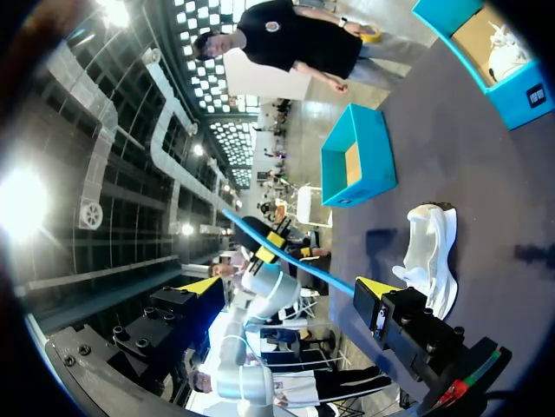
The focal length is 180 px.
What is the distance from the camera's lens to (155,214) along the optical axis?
16.630ft

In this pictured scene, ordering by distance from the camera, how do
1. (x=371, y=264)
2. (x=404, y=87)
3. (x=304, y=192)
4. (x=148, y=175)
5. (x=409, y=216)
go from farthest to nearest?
1. (x=148, y=175)
2. (x=304, y=192)
3. (x=371, y=264)
4. (x=404, y=87)
5. (x=409, y=216)

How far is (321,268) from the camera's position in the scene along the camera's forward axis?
1666mm

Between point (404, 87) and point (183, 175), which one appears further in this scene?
point (183, 175)

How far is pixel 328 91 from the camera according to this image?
329.8cm

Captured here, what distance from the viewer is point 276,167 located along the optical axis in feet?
24.21

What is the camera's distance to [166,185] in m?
5.52

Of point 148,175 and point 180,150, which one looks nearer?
point 148,175

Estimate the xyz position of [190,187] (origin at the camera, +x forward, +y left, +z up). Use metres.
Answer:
(6.605, 4.042, 1.079)

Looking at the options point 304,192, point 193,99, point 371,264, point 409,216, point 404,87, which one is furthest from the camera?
point 193,99

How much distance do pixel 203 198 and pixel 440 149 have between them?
8.07 meters

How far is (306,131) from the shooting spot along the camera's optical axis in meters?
5.09

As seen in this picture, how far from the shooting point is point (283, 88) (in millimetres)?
5093

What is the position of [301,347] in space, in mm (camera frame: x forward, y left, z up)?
(2384, -190, -2177)

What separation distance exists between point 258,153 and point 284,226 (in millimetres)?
7501

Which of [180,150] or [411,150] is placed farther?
[180,150]

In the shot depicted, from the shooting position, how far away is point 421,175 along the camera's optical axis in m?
0.40

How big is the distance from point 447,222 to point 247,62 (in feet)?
19.93

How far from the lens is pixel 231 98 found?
5976mm

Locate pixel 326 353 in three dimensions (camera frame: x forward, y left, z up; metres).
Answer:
(2.570, -0.671, -2.535)

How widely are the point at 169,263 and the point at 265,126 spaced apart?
6874 mm

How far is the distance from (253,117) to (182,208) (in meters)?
4.85

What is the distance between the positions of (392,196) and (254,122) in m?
7.88
